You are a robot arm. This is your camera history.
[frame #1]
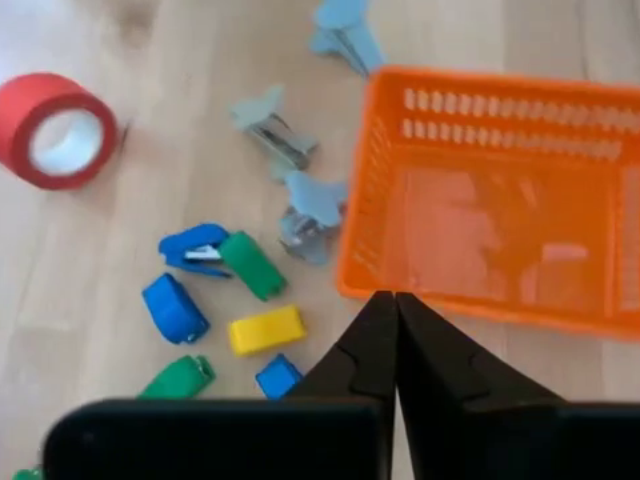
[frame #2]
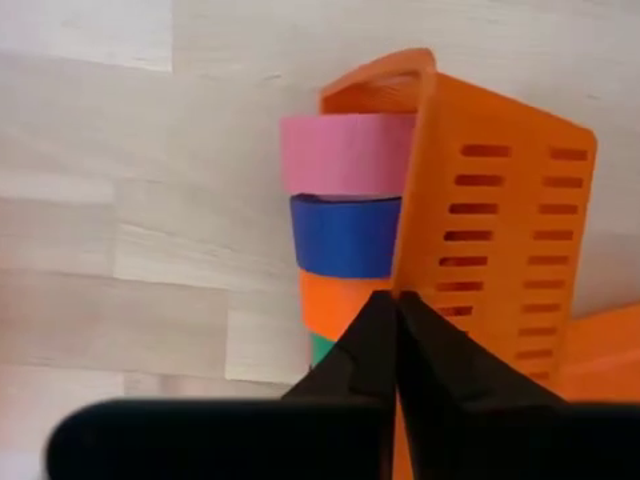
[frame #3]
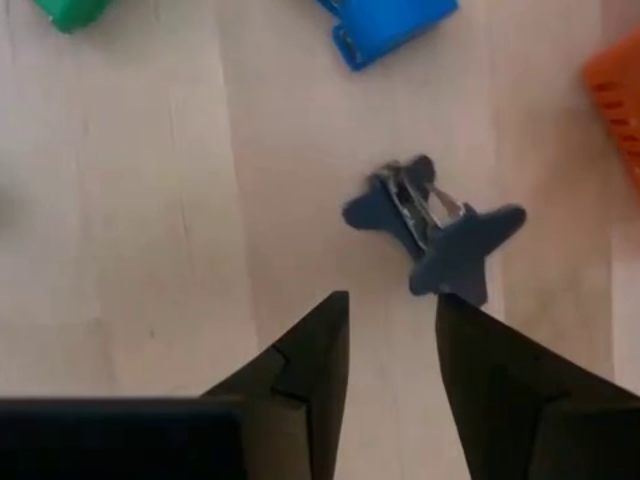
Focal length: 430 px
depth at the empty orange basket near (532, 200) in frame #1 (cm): 23.0
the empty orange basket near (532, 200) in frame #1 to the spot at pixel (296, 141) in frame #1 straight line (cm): 14.0
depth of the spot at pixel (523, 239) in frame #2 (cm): 11.2
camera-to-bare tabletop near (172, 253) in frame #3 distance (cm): 14.3
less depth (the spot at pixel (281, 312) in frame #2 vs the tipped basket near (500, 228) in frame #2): tipped basket near (500, 228) in frame #2
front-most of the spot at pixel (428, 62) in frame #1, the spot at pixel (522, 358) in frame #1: spot at pixel (522, 358) in frame #1
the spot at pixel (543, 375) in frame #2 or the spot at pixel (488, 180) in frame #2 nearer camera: spot at pixel (488, 180) in frame #2
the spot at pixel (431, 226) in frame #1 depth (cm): 23.7
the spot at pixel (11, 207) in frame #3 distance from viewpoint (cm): 13.7
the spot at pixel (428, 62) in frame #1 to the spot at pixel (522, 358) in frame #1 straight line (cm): 18.2
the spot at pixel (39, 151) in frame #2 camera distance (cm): 19.0
